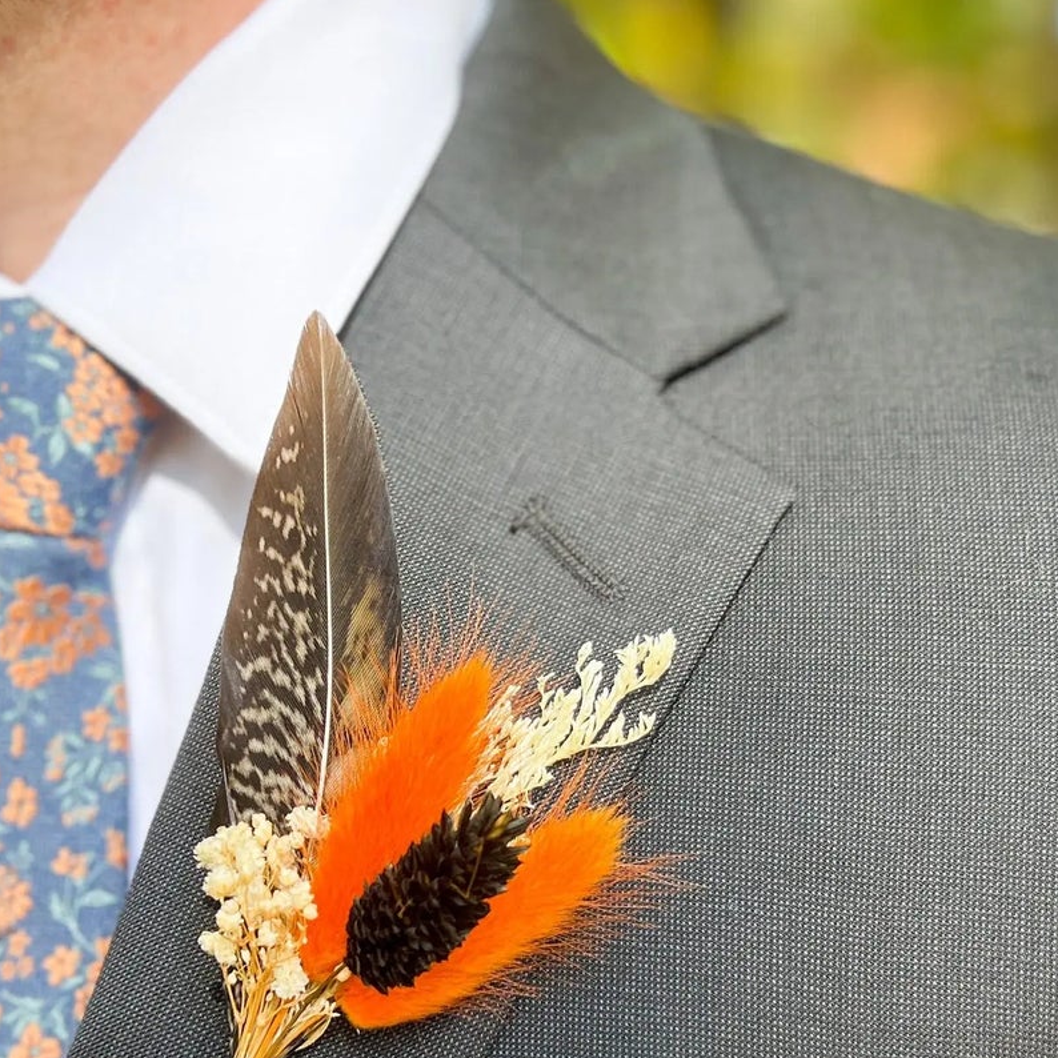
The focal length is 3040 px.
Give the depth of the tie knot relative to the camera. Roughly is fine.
That's 51 cm.
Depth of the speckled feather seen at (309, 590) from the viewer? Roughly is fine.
Roughly 45 cm from the viewpoint.
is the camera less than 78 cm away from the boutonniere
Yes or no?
yes
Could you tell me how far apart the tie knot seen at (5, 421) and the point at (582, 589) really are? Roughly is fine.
approx 10 cm
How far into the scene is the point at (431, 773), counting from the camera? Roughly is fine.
I'd say 45 cm.
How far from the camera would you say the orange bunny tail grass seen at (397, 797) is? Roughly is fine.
45 cm.
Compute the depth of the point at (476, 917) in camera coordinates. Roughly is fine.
Approximately 45 cm.
